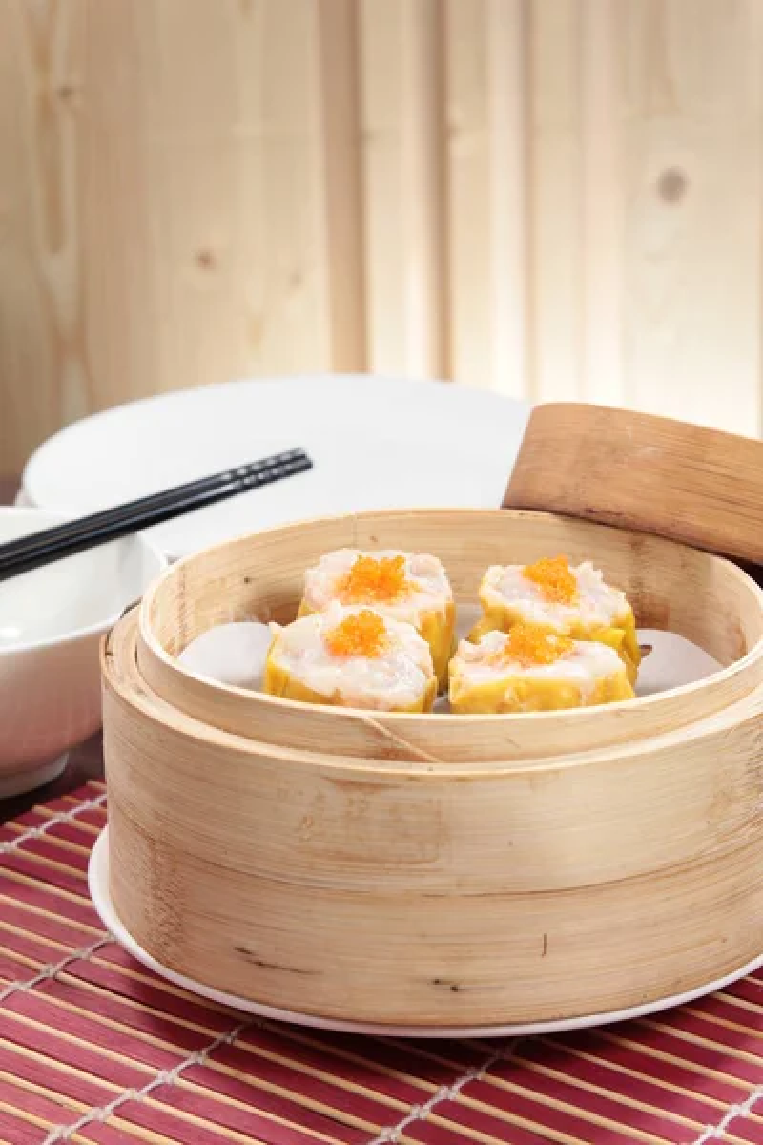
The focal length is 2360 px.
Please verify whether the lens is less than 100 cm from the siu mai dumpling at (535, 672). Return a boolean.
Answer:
True
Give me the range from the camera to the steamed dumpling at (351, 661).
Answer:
Depth: 60.0 cm.
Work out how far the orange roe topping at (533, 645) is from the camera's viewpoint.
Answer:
The depth is 60.0 cm.
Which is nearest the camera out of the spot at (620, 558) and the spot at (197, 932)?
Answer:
The spot at (197, 932) is in front.
